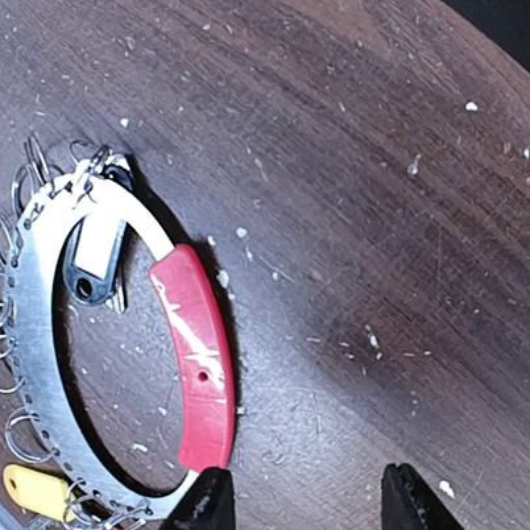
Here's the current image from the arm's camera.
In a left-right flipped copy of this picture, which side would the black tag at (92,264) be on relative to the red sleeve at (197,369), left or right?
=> right
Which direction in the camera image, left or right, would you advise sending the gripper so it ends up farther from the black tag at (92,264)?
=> right
